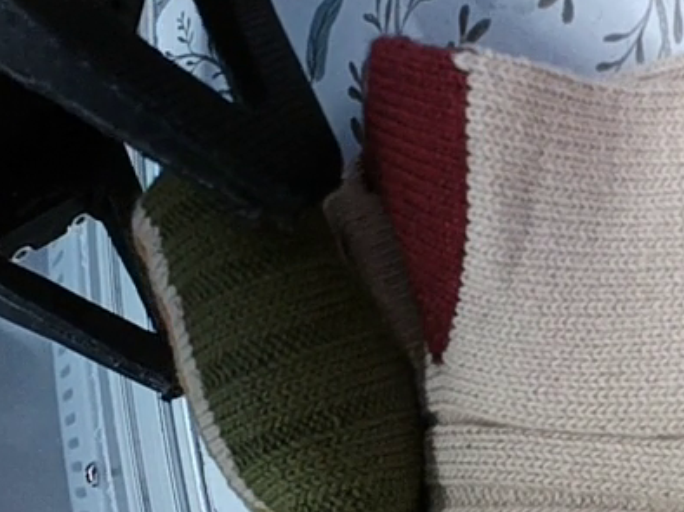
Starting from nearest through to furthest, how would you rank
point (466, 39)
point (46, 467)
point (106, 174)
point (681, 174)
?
1. point (681, 174)
2. point (466, 39)
3. point (106, 174)
4. point (46, 467)

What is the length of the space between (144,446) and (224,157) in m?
0.149

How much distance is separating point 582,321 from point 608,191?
0.018m

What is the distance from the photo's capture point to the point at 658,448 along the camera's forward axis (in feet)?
0.223

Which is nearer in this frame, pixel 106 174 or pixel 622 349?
pixel 622 349

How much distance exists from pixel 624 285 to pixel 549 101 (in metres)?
0.027

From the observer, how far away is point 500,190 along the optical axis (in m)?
0.074

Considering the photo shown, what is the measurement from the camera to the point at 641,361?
71 millimetres

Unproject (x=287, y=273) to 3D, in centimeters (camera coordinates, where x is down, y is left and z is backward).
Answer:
(0.3, 0.8, -8.8)

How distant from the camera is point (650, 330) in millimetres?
71

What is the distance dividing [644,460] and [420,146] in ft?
0.173

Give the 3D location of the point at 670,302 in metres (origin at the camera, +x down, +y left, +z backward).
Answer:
(0.007, -0.044, -0.070)

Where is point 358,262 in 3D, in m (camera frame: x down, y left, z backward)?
(0.001, -0.003, -0.100)

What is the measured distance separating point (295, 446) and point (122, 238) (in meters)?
0.093

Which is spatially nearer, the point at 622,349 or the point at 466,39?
the point at 622,349

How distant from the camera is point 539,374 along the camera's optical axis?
7.7cm

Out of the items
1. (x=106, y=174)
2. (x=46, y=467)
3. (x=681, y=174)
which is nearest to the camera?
(x=681, y=174)

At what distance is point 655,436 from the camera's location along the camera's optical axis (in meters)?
0.069

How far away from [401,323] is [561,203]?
33 mm

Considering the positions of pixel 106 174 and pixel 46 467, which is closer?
pixel 106 174

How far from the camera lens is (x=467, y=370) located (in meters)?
0.083

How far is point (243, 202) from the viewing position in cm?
7.7

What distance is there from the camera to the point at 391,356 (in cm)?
8.9
